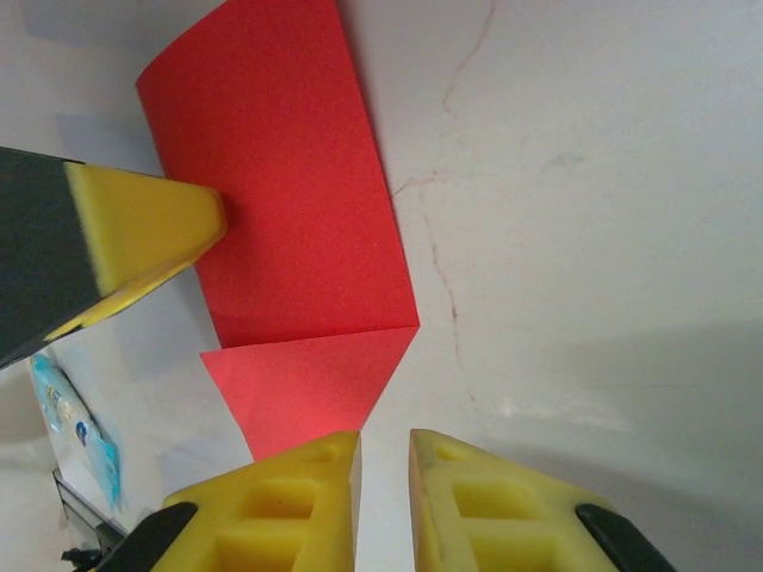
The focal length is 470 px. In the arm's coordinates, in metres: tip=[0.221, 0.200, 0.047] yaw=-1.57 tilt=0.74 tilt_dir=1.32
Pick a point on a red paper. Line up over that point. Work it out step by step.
Red paper: at (253, 101)
Going straight down, the gripper lands at: (481, 385)
Gap right in the image ≈ -0.084 m
Gap up in the image ≈ 0.072 m
Image right, in the arm's axes = (cos(yaw), sin(yaw)) = (cos(-1.57), sin(-1.57)) = (0.001, -1.000)
Image up, in the arm's axes = (-sin(yaw), cos(yaw)) = (1.000, 0.001)
Move = gap right × image right + gap up × image up = -0.084 × (0.001, -1.000) + 0.072 × (1.000, 0.001) = (0.072, 0.084) m
Target = tip + move = (0.221, 0.200) + (0.072, 0.084) = (0.293, 0.284) m
Distance to move = √(0.072² + 0.084²) = 0.111 m
Lined up already (within 0.02 m)? 0.111 ≥ 0.02, so no
